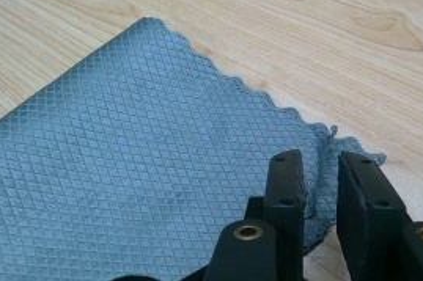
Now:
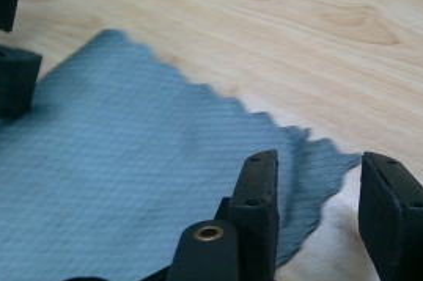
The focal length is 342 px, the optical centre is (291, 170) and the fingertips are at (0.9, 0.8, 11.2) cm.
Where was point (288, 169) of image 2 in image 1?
[313, 164]
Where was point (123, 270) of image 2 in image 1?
[150, 249]
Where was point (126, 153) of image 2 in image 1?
[158, 137]
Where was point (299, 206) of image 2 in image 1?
[321, 200]
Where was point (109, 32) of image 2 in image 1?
[146, 20]
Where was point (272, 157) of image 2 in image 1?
[298, 157]
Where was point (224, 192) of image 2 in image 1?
[250, 181]
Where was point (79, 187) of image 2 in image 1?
[112, 167]
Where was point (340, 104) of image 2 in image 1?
[366, 105]
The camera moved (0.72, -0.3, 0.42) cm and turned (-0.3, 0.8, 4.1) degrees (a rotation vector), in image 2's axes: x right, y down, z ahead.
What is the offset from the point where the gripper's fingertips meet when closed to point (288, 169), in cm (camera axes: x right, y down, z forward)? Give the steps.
Match in image 1: (313, 164)
Lens distortion: small
Corrected for the turn = (313, 164) rotated by (0.3, -0.8, -4.1) degrees = (308, 161)
Disparity in x = 308 - 288 = 20 px
Pixels from centre = 308 - 291 = 17 px
Depth = (focal length * move right - pixels from centre * move ahead) / disparity = (342 * 0.72 - 17 * 0.42) / 20 = (246.24 - 7.14) / 20 = 239.1 / 20 = 12.0 cm
Right of the camera = (x - centre x) * depth / focal length = (288 - 291) * 12.0 / 342 = -0.1 cm
Down from the camera = (y - centre y) * depth / focal length = (169 - 170) * 12.0 / 342 = 0.0 cm
Offset = (right, down, depth) - fingertips = (-0.1, 0.0, 12.0) - (0.9, 0.8, 11.2) = (-1.0, -0.8, 0.8) cm
Between the fingers? maybe
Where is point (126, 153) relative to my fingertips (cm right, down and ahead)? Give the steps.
Match in image 1: (158, 137)
Lens distortion: small
Corrected for the turn = (158, 137) rotated by (0.3, -0.8, -4.1) degrees = (150, 145)
Disparity in x = 150 - 126 = 24 px
Pixels from centre = 150 - 291 = -141 px
Depth = (focal length * move right - pixels from centre * move ahead) / disparity = (342 * 0.72 - (-141) * 0.42) / 24 = (246.24 - (-59.22)) / 24 = 305.46 / 24 = 12.7 cm
Right of the camera = (x - centre x) * depth / focal length = (126 - 291) * 12.7 / 342 = -6.1 cm
Down from the camera = (y - centre y) * depth / focal length = (153 - 170) * 12.7 / 342 = -0.6 cm
Offset = (right, down, depth) - fingertips = (-6.1, -0.6, 12.7) - (0.9, 0.8, 11.2) = (-7.0, -1.4, 1.5) cm
Between the fingers? no
